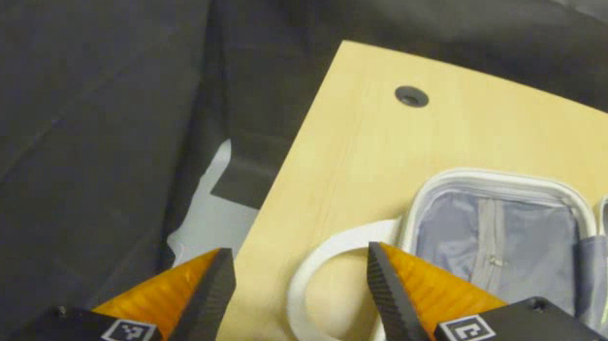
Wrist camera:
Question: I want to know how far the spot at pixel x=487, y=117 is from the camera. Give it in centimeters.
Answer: 45.5 cm

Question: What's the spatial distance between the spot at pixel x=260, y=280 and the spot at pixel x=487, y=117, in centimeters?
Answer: 44.6 cm

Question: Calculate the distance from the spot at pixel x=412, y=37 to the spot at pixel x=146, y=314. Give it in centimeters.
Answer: 84.8 cm

